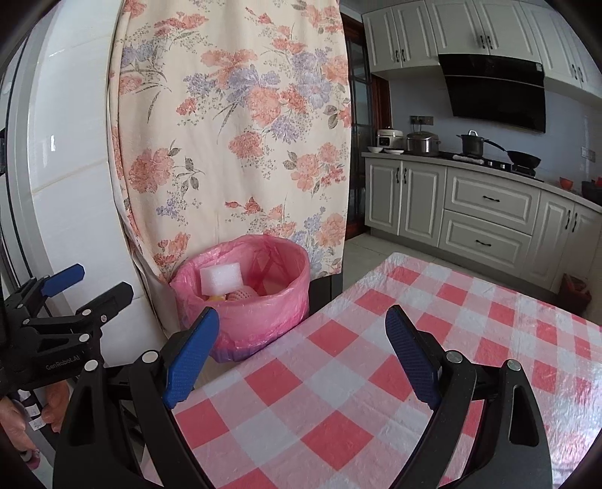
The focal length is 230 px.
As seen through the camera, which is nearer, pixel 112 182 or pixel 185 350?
pixel 185 350

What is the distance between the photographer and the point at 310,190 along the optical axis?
0.675 metres

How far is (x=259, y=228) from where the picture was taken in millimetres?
604

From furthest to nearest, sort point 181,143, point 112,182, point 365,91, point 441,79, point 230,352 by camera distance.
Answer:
1. point 365,91
2. point 441,79
3. point 181,143
4. point 112,182
5. point 230,352

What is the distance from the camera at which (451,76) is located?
117.5 centimetres

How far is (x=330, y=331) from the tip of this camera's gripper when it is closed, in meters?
0.230

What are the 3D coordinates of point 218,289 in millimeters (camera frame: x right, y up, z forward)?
(-151, -74, 396)

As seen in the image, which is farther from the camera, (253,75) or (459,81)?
(459,81)

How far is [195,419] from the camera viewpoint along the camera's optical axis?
203 mm

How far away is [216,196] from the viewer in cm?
51.4

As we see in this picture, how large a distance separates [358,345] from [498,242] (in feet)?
5.145

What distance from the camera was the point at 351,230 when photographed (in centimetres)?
220.5

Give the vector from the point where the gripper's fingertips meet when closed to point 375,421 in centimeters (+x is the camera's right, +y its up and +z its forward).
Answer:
(8.0, -15.5, 6.5)

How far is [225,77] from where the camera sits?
0.418 metres

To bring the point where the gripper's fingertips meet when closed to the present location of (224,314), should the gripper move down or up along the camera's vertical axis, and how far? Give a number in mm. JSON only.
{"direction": "down", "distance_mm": 48}

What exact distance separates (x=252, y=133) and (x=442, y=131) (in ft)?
6.581

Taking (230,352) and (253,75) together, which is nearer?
(230,352)

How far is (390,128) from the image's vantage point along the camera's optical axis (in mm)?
2080

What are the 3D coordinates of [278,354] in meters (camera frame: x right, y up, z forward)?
(-0.033, -0.150, 0.303)

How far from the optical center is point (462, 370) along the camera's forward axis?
5.9 cm

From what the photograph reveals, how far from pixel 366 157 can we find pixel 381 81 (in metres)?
0.994

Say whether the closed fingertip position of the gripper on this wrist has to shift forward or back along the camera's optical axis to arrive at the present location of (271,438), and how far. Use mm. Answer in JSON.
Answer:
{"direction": "forward", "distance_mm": 59}

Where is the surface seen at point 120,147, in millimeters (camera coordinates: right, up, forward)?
(-375, 209, 333)

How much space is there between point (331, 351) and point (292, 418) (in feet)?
0.375

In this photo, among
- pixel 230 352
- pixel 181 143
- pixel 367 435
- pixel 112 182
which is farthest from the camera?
pixel 181 143

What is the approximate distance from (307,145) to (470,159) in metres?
1.395

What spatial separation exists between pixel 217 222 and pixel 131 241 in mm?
217
